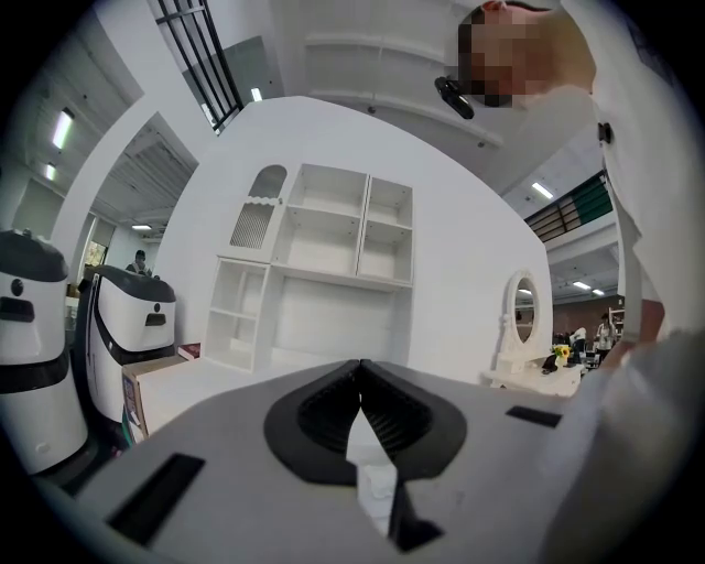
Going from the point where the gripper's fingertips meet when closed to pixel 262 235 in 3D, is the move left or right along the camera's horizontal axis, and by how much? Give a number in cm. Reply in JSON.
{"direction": "left", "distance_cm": 45.5}

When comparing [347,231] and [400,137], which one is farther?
[400,137]

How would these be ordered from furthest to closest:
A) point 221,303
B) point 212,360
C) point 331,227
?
point 331,227
point 221,303
point 212,360

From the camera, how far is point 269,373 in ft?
2.24

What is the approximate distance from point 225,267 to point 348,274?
63.5 cm

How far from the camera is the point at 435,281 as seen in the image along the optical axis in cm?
105.5

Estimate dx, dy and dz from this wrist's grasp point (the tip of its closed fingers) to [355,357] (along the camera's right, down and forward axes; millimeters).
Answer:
(-12, 409, 827)

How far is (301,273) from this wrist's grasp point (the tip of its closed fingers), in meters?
0.77

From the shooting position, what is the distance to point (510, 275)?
1.16 meters

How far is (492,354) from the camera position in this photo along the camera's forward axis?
100.9 cm

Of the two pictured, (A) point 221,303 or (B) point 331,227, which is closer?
(A) point 221,303

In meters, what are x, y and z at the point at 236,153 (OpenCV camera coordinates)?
(-1.163, -1.233, 1.171)

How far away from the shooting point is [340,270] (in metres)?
1.00

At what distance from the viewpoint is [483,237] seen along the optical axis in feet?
3.89

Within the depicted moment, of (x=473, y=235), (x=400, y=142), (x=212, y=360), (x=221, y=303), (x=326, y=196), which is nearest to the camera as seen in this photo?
(x=212, y=360)

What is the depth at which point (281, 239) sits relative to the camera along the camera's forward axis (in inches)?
31.50

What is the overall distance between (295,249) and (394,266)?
632 millimetres

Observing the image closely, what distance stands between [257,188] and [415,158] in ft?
4.45

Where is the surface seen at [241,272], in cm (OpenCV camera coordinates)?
(-68.8, -4.5, 88.6)

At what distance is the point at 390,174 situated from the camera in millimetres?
1193

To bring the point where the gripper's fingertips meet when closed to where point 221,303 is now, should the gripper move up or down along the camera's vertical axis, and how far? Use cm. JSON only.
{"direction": "down", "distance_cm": 6.7}

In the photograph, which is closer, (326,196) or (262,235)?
(262,235)

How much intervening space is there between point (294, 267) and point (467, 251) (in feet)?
4.01

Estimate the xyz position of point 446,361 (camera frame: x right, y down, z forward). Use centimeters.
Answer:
(60.1, 54.3, 95.7)

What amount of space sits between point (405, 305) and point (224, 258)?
949 millimetres

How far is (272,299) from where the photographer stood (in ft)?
2.60

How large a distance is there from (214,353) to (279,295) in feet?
1.52
